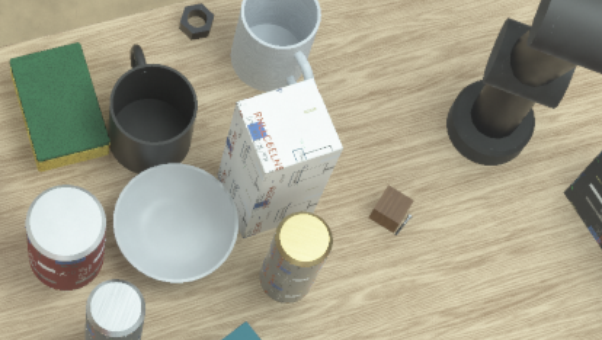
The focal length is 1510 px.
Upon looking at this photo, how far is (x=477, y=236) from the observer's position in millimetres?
1542

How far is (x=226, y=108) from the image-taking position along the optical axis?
1552 millimetres

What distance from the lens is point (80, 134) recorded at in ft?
4.862

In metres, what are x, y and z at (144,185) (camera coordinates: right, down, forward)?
(-0.155, 0.015, 1.490)

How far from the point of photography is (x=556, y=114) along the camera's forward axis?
1.601 m

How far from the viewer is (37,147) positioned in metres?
1.471

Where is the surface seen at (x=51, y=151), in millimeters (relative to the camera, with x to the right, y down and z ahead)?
(-246, -18, 1471)

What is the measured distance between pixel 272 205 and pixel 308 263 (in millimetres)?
90

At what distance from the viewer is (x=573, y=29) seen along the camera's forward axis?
1173 mm

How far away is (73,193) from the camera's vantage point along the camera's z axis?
138.1cm

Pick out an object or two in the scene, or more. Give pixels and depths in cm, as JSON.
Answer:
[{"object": "box", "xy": [278, 156], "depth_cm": 133.4}, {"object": "bowl", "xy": [175, 223], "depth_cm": 149.7}]

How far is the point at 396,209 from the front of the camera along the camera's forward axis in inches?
59.33
